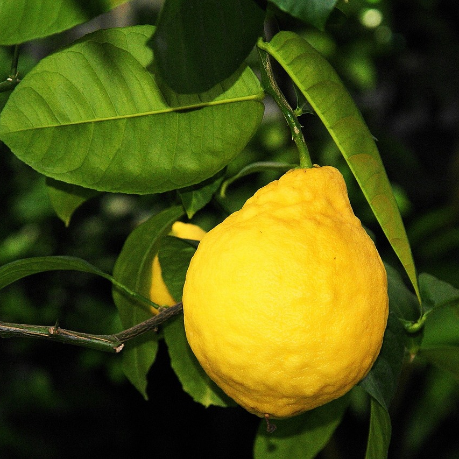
Prompt: The lemon at (288, 296) closer than 30 cm to the lens? Write 1 for yes and 0 for no.
Response: 0

Prompt: Could you estimate how far the leaf midrib at (146, 113) is from the camera? Report lengths in cm. Reply in plain English.
Response: Somewhere near 45.4 cm.

Prompt: From where the camera sits, does the point at (290, 2) lie nearer than the point at (458, 362)? Write 1 for yes and 0 for no.
Response: 1

